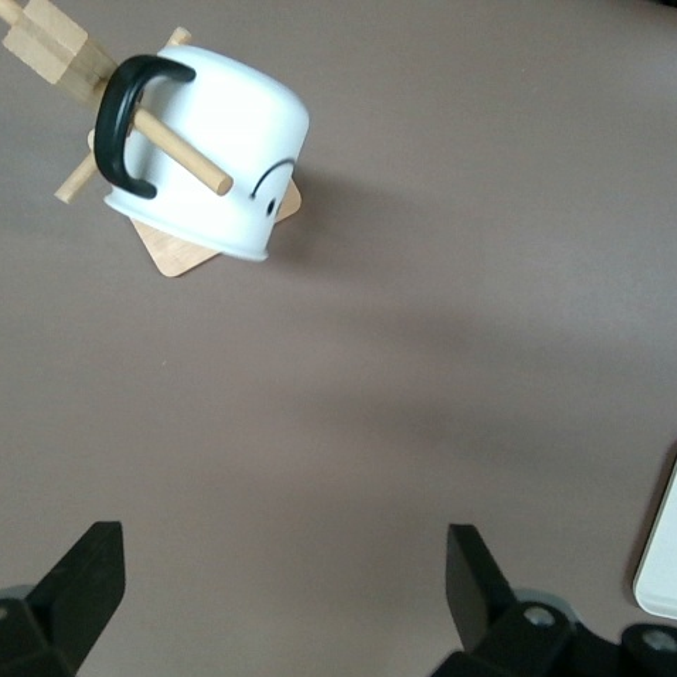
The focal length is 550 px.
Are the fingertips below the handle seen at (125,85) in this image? yes
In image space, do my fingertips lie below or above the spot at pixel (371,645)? above
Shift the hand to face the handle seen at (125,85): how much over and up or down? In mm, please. left by 73; up by 167
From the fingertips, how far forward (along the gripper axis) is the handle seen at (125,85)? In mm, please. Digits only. 84
